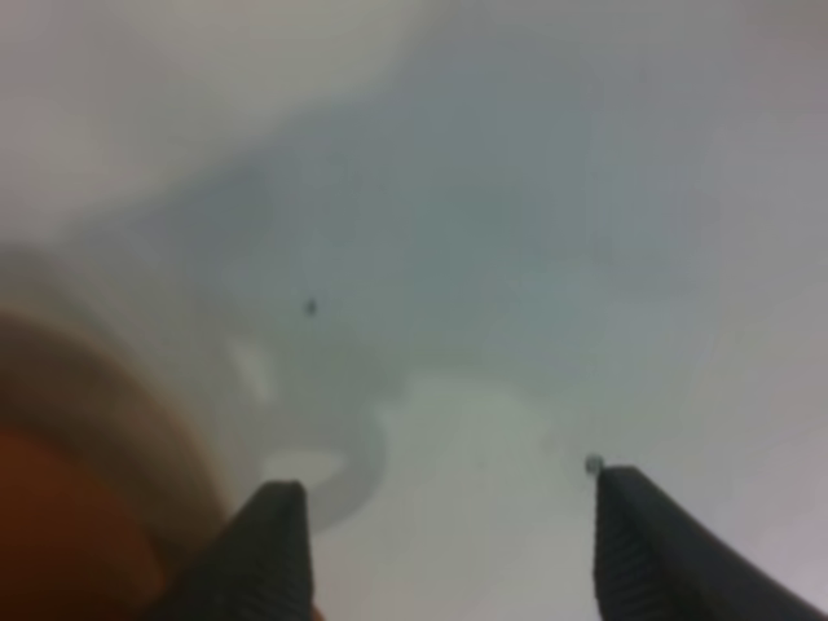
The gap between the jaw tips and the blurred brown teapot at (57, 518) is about 79 mm.
